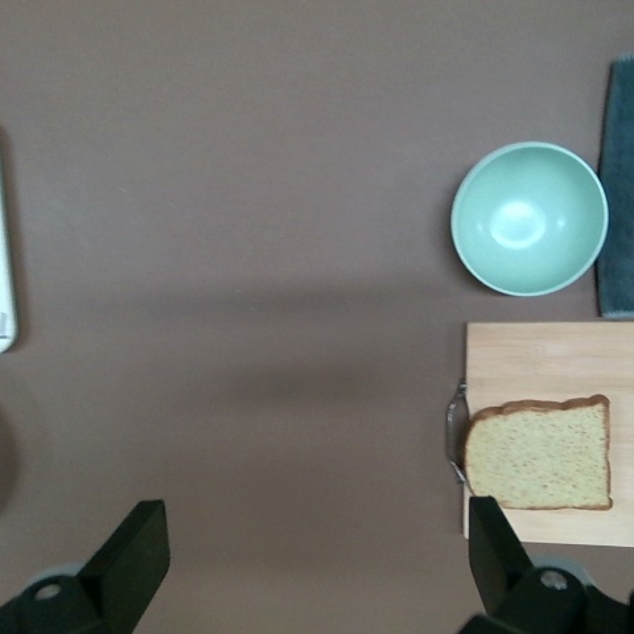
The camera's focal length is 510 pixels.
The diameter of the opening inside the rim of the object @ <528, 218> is 125mm.
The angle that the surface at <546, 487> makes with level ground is 1°.
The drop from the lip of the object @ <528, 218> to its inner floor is 40mm.
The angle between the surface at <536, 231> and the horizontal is 11°.
